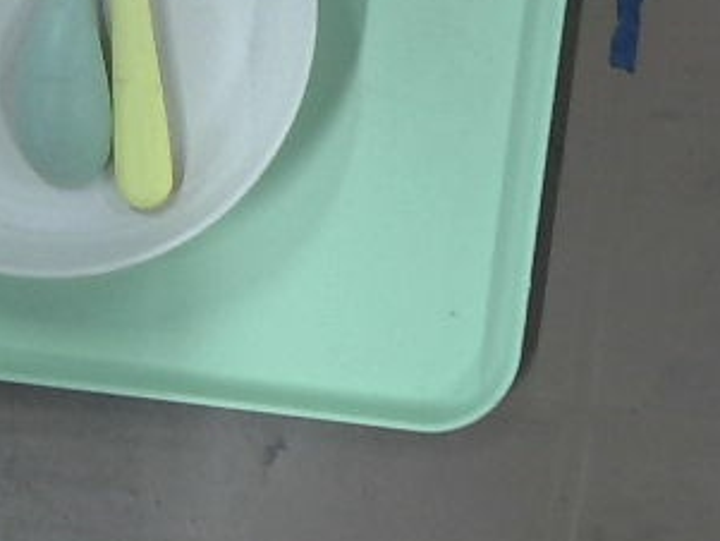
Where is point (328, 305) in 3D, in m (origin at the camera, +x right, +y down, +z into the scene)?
(-0.012, 0.014, 0.438)

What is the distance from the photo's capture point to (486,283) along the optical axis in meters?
0.431

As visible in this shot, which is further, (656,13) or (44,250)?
(44,250)

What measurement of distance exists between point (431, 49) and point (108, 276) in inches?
6.03

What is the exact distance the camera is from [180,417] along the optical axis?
0.449 m

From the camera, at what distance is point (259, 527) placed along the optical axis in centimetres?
45.0

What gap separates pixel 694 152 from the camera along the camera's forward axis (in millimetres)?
420

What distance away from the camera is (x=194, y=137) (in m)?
0.435

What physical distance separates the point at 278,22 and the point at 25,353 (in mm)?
162

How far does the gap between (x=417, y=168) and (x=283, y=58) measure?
0.065 m

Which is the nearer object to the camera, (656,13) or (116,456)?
(656,13)

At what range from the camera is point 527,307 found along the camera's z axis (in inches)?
16.98

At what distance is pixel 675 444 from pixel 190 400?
191mm

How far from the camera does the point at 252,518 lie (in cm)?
45.0

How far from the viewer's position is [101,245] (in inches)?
17.40

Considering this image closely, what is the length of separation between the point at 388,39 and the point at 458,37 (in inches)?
1.04

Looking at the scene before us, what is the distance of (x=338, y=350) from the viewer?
17.29 inches

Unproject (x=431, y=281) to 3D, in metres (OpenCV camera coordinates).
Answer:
(0.028, 0.004, 0.433)

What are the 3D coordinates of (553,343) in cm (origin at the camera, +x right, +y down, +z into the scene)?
(7.6, 2.9, 43.2)

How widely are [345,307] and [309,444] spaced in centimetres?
5.7
